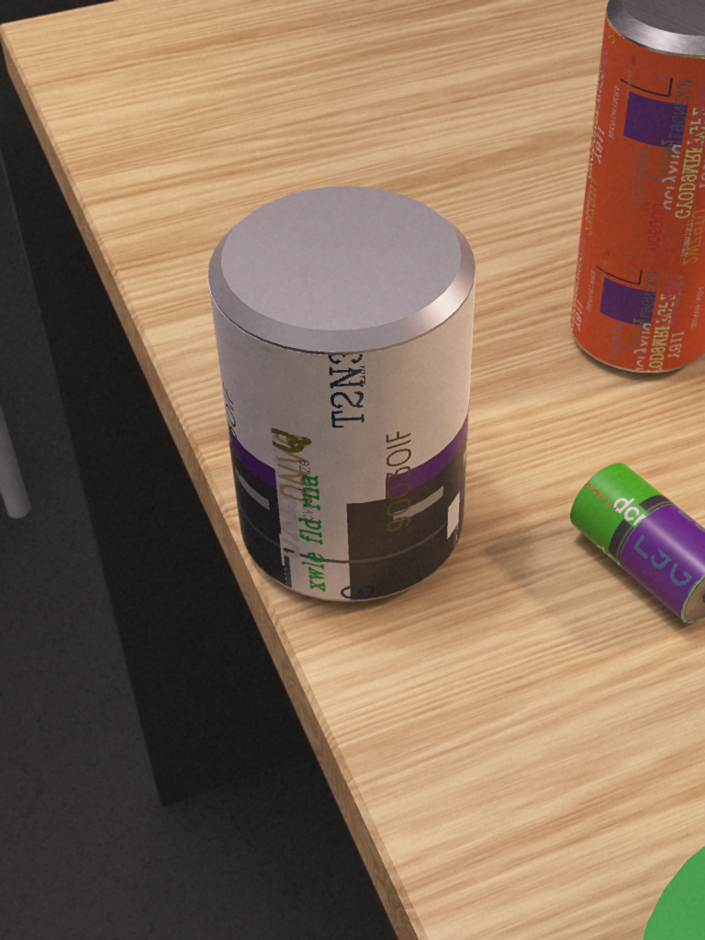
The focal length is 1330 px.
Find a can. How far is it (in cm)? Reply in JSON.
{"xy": [346, 386], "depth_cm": 35.2}
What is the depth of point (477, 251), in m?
0.549
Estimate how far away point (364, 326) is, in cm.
34.4
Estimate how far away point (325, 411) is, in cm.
35.9
